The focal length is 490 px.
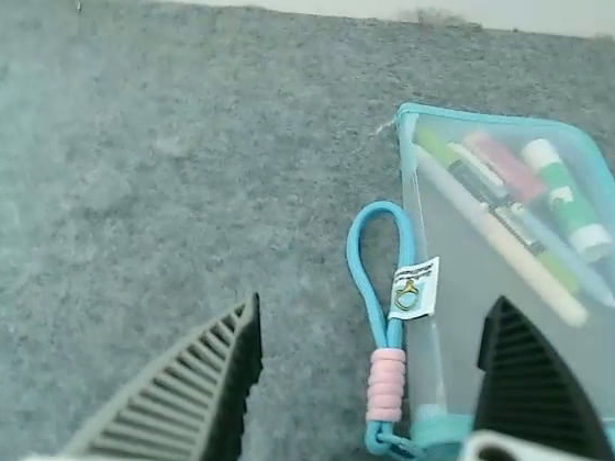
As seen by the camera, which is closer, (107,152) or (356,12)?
(107,152)

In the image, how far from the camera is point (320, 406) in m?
0.22

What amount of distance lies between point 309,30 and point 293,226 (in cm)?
21.7

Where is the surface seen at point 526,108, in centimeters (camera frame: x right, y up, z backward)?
(15.8, 8.9, -35.9)

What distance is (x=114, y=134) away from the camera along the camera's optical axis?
0.33 m

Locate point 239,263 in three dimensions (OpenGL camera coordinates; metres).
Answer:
(-0.036, -0.018, -0.265)

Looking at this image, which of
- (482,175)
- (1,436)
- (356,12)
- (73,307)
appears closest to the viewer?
(1,436)

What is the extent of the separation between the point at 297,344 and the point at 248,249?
62 mm

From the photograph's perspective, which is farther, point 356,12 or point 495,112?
point 356,12

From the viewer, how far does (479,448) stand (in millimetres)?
76

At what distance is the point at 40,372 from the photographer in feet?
0.73

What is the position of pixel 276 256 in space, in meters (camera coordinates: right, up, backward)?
(-0.017, -0.014, -0.269)

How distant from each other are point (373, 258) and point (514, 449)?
19.5 centimetres

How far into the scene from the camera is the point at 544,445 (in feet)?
0.26

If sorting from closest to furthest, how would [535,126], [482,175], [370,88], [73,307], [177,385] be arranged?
[177,385] < [73,307] < [482,175] < [535,126] < [370,88]

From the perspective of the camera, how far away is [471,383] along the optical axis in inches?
8.63

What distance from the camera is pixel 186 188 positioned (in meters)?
0.30

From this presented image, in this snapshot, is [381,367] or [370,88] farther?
[370,88]

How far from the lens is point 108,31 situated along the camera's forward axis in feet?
1.35

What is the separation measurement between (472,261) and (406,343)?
53 millimetres

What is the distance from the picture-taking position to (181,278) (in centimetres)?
25.8

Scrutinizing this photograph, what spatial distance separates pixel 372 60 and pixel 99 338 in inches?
11.28

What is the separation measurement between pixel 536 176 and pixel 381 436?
0.17 m
